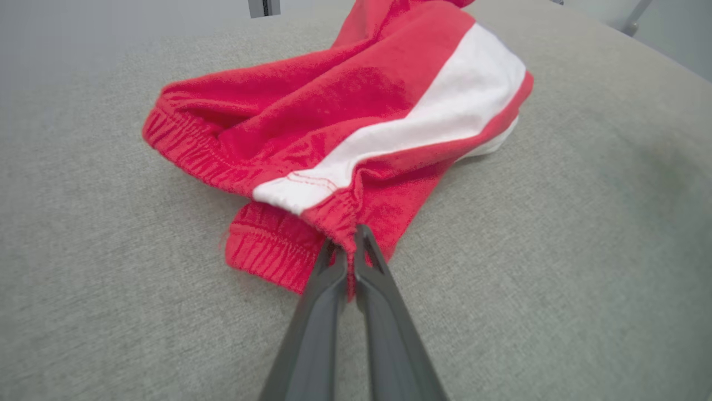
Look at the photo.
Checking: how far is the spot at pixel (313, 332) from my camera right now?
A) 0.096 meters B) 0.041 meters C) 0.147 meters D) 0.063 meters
D) 0.063 meters
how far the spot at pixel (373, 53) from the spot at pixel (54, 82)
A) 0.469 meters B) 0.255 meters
B) 0.255 meters
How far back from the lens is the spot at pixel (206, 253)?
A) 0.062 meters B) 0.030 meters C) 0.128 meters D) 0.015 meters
C) 0.128 meters
